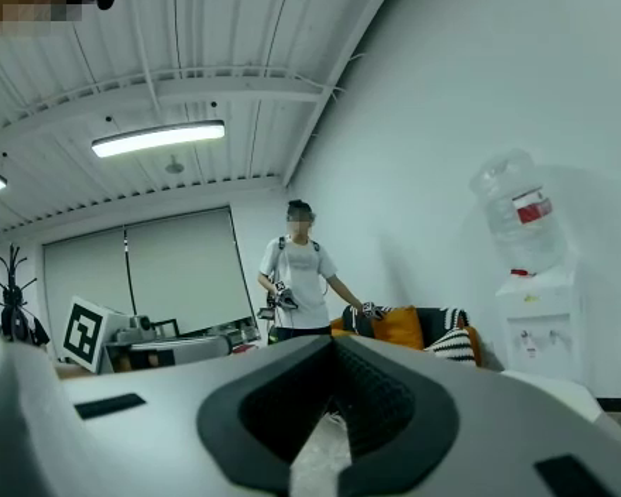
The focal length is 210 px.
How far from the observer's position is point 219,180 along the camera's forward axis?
10.988ft

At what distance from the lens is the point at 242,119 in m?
2.136

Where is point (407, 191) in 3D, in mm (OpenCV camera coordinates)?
(689, -407, 1386)

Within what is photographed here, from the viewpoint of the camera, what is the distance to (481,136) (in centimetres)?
78.7

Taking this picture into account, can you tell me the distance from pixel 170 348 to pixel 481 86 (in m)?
1.425

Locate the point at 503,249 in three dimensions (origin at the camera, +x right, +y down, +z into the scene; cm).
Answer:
(75.2, 1.5, 64.3)

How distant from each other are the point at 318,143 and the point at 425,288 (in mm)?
2081

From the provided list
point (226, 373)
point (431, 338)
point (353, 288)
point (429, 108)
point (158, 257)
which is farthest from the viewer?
point (158, 257)

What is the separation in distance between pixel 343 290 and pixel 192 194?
301.4cm

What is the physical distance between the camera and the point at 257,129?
238.1 centimetres

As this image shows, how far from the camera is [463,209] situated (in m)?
1.008

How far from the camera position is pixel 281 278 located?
149.1 centimetres

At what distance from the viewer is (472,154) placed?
870 millimetres

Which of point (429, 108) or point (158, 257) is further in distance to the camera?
point (158, 257)

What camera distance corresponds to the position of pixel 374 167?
164.3 cm

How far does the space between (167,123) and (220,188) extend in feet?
5.293

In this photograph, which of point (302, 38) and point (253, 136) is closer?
point (302, 38)

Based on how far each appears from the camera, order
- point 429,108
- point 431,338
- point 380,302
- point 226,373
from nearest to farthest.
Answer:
point 226,373 < point 429,108 < point 431,338 < point 380,302

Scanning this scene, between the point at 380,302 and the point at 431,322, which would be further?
the point at 380,302

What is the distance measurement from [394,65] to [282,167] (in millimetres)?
2607

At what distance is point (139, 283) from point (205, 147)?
2.325 meters

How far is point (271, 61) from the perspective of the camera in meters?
1.476

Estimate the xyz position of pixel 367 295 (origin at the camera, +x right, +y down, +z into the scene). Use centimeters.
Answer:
(60.1, 51.0, 218.6)
